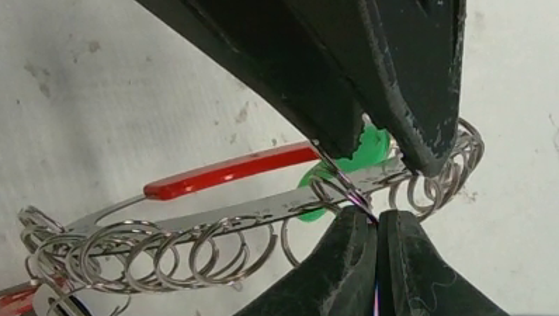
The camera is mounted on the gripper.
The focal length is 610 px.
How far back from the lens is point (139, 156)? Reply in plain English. Around 10.4 inches.
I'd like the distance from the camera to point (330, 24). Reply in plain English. Looks like 4.3 inches.
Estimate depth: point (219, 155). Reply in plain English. 11.2 inches.
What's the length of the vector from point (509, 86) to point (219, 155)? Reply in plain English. 10.2 inches
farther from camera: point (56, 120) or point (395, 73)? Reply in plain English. Probably point (56, 120).
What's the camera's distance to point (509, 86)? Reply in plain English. Looks like 17.4 inches.
